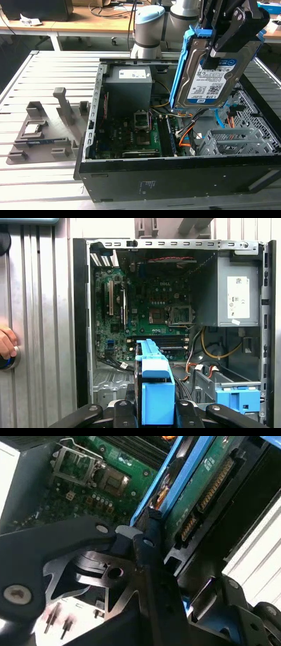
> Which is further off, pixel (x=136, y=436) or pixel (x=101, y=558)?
pixel (x=136, y=436)
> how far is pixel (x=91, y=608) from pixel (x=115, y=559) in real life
26.9 centimeters
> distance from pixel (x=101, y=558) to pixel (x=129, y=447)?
33.7 centimeters
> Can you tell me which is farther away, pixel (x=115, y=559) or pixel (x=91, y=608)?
pixel (x=91, y=608)
